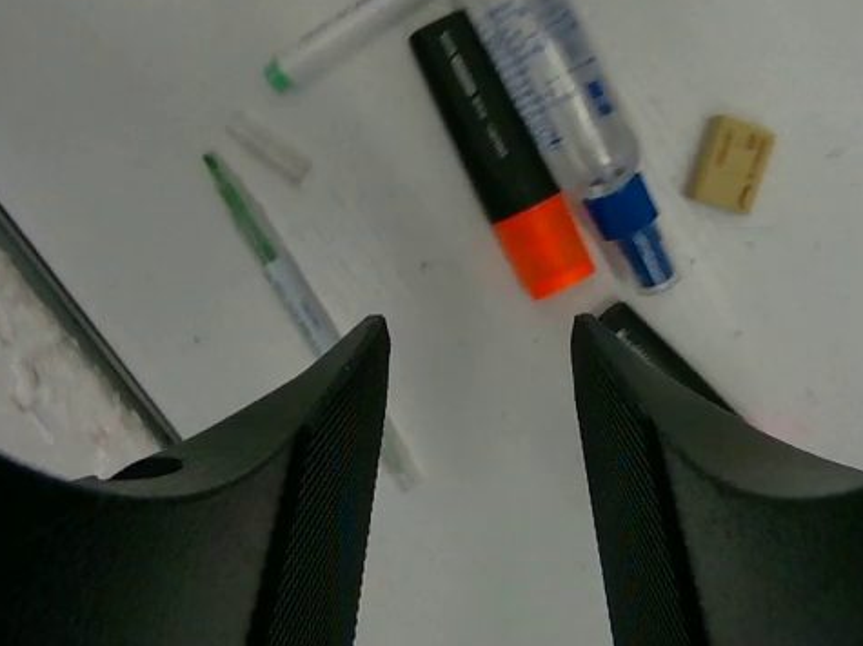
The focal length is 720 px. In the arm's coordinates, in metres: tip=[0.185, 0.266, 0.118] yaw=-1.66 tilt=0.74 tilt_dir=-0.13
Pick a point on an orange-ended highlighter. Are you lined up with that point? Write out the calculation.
Orange-ended highlighter: at (496, 167)
Where the gripper would land if lowered vertically: (471, 226)
Error right in the image ≈ 0.009 m
Error up in the image ≈ 0.023 m
Image right, in the arm's axes = (cos(yaw), sin(yaw)) = (cos(-1.66), sin(-1.66)) = (-0.089, -0.996)
Image up, in the arm's axes = (-sin(yaw), cos(yaw)) = (0.996, -0.089)
Move = error right · image right + error up · image up = 0.009 · (-0.089, -0.996) + 0.023 · (0.996, -0.089) = (0.022, -0.011) m
Target = tip + move = (0.185, 0.266) + (0.022, -0.011) = (0.207, 0.255) m
Distance to move = √(0.022² + (-0.011)²) = 0.025 m
Lined up (within 0.02 m)? 0.025 ≥ 0.02, so no
